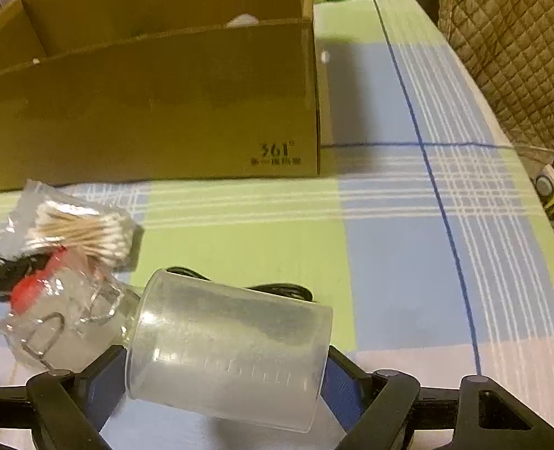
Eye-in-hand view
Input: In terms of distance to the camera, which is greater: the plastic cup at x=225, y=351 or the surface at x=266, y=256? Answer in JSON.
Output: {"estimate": "surface at x=266, y=256"}
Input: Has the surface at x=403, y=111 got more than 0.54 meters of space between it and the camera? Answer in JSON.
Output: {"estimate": false}
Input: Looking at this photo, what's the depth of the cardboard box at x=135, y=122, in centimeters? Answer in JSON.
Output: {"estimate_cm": 27.2}
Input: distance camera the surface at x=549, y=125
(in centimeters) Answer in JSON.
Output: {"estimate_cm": 72.3}
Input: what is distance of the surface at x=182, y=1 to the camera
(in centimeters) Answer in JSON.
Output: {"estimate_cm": 39.2}
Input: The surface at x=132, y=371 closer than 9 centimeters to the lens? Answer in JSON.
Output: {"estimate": false}
